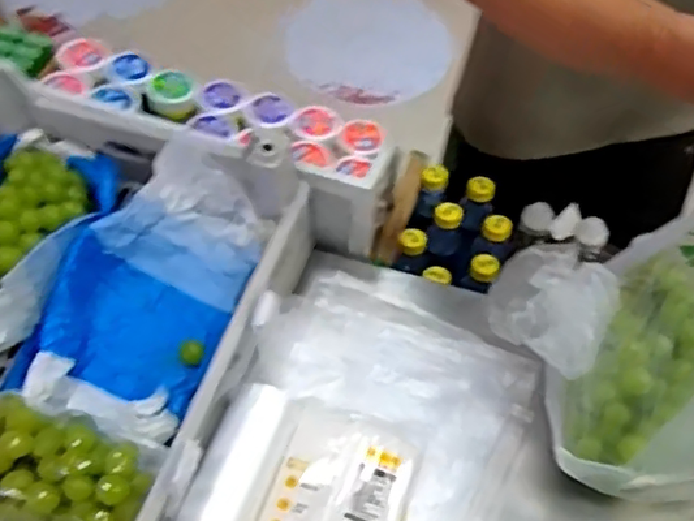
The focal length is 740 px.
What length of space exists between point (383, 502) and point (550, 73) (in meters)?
0.587

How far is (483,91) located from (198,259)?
17.97 inches

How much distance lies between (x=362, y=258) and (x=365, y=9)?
4.997 ft

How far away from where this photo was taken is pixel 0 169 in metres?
0.844

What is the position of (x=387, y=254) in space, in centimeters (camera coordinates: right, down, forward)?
(5.5, -0.4, 96.1)

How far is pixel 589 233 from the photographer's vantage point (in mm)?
956

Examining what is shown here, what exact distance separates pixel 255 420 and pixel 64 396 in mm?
192

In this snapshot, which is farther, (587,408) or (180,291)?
(180,291)

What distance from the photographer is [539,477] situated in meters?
0.709

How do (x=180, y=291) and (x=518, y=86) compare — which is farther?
(x=518, y=86)

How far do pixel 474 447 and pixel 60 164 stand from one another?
0.542 m

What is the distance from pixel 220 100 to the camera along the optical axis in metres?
0.902

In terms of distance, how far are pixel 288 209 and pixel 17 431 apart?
13.00 inches

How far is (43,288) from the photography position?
2.462 ft

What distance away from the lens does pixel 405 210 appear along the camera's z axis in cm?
97.5

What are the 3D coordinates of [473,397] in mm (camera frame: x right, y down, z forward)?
(134, 145, 758)

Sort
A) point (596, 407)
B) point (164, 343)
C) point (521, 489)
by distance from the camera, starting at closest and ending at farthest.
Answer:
1. point (596, 407)
2. point (521, 489)
3. point (164, 343)

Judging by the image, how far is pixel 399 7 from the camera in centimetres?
219.7

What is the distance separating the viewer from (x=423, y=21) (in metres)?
2.180

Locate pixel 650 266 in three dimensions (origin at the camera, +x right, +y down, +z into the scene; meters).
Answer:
(0.278, 0.006, 0.662)

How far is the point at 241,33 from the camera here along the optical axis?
2845 millimetres

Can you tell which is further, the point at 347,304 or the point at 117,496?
the point at 347,304

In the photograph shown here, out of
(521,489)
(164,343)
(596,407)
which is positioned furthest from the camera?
(164,343)
